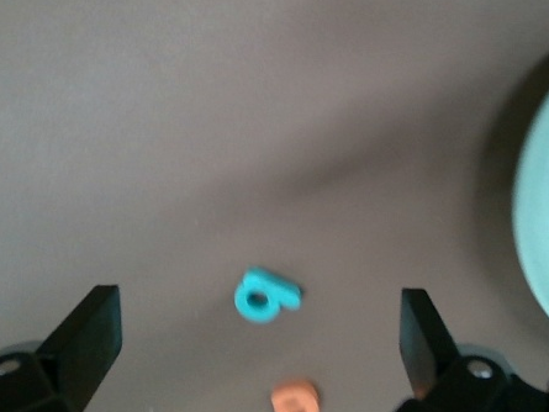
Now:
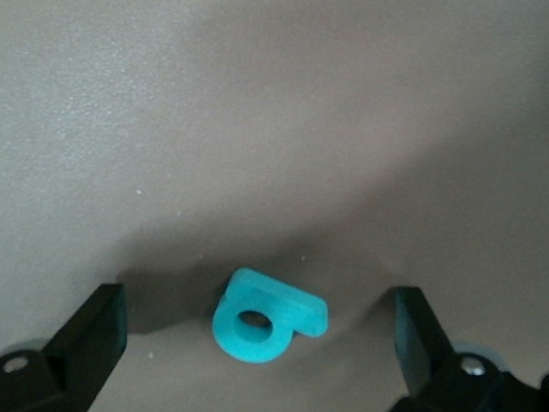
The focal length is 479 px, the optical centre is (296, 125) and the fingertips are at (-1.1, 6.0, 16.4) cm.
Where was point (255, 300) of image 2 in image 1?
[259, 286]
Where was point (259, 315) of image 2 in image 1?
[261, 293]
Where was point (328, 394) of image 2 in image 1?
[299, 341]
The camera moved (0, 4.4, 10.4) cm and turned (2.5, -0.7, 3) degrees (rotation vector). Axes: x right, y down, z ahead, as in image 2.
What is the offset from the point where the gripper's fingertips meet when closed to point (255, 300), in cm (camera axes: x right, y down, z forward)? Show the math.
Same point in image 1: (259, 286)
Lens distortion: small, but the parallax is too slight for a reliable depth
Depth by eye ~ 13.7 cm
Right of the camera = (x - centre x) * depth / focal length = (255 - 296) * 13.7 / 479 = -1.2 cm
Down from the camera = (y - centre y) * depth / focal length = (300 - 125) * 13.7 / 479 = 5.0 cm
Offset = (right, down, depth) - fingertips = (-1.2, 5.0, 13.7) - (-1.1, 6.0, 16.4) = (-0.1, -1.0, -2.7) cm
Between the fingers? maybe
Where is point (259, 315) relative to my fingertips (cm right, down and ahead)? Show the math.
Same point in image 1: (261, 293)
Lens distortion: small, but the parallax is too slight for a reliable depth
Depth by eye ~ 14.6 cm
Right of the camera = (x - centre x) * depth / focal length = (259 - 296) * 14.6 / 479 = -1.1 cm
Down from the camera = (y - centre y) * depth / focal length = (315 - 125) * 14.6 / 479 = 5.8 cm
Offset = (right, down, depth) - fingertips = (-1.1, 5.8, 14.6) - (-1.1, 6.0, 16.4) = (0.0, -0.2, -1.8) cm
Between the fingers? yes
